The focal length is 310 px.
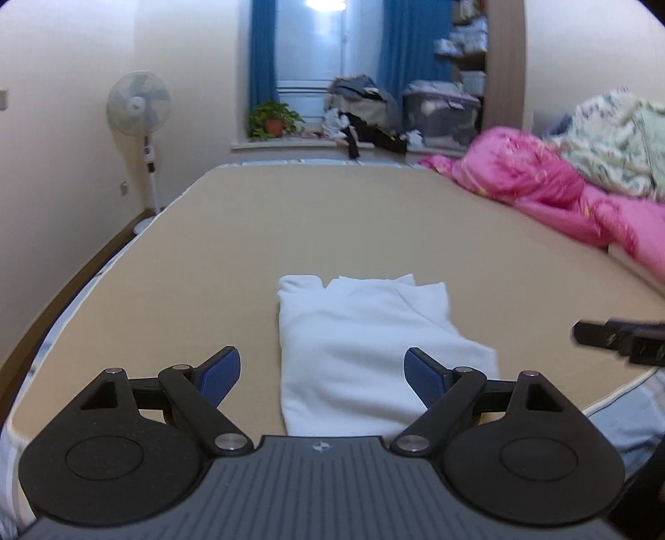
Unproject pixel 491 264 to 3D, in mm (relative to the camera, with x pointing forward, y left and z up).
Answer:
(680, -407, 32)

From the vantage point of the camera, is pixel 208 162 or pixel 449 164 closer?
pixel 449 164

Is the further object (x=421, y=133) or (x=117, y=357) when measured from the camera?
(x=421, y=133)

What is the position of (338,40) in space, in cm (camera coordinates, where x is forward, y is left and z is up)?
(251.4, -14.4, 245.6)

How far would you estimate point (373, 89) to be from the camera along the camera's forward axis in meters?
2.348

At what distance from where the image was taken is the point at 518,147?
1.217m

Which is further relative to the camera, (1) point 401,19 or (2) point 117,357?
(1) point 401,19

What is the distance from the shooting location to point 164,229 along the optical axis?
816mm

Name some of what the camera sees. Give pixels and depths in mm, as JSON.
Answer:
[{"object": "storage box", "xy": [442, 108], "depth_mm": 2185}, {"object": "potted plant", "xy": [272, 121], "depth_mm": 2530}, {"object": "standing fan", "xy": [139, 104], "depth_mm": 1671}, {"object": "pink quilt", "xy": [540, 187], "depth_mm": 1045}, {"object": "small white garment", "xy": [366, 349], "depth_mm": 343}, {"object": "tan bed", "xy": [332, 224], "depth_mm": 846}]

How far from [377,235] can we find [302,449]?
29.90 inches

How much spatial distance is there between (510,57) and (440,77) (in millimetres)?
896

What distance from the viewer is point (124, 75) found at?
171.7 cm

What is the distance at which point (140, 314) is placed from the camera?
18.31 inches

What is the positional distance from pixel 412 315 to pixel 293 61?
318.1cm

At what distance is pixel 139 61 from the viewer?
1.776m

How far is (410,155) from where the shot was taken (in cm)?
231.8

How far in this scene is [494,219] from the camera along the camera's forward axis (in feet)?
3.237
